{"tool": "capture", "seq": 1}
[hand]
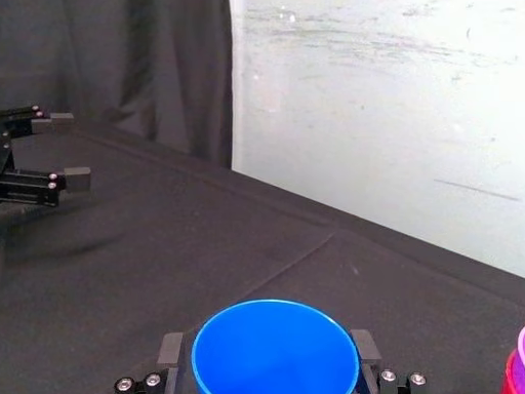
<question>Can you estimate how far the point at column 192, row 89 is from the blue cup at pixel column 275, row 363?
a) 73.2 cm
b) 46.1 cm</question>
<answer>a</answer>
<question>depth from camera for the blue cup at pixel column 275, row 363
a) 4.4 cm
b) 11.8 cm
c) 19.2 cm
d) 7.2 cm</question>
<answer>c</answer>
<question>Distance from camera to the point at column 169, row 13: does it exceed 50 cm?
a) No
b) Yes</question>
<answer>b</answer>
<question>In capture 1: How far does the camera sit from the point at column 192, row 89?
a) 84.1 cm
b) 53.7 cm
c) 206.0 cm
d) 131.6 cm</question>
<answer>a</answer>
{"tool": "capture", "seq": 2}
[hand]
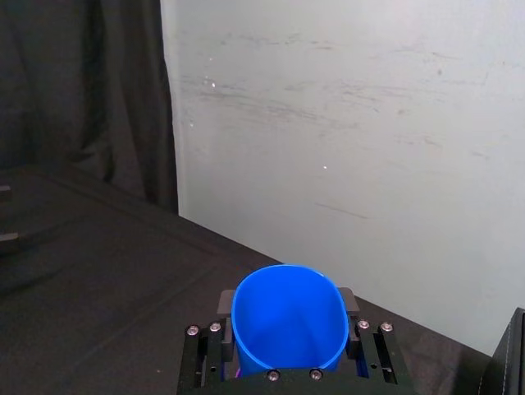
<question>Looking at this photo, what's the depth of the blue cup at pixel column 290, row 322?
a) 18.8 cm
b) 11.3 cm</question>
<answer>a</answer>
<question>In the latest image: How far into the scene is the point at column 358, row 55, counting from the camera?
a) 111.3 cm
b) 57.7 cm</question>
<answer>b</answer>
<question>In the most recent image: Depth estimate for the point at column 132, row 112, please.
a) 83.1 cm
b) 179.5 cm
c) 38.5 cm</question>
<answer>a</answer>
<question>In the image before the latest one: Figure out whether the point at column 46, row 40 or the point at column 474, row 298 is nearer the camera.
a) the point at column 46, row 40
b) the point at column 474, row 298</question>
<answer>b</answer>
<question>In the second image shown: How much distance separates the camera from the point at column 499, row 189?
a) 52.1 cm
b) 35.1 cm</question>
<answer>a</answer>
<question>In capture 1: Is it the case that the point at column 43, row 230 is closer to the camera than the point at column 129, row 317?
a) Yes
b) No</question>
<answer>b</answer>
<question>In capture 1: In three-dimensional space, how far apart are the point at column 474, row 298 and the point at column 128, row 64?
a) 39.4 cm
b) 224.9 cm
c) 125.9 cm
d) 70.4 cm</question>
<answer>d</answer>
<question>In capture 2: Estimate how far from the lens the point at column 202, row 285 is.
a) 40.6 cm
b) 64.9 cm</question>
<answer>a</answer>
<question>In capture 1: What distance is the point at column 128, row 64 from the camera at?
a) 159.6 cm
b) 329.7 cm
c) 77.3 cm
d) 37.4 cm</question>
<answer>c</answer>
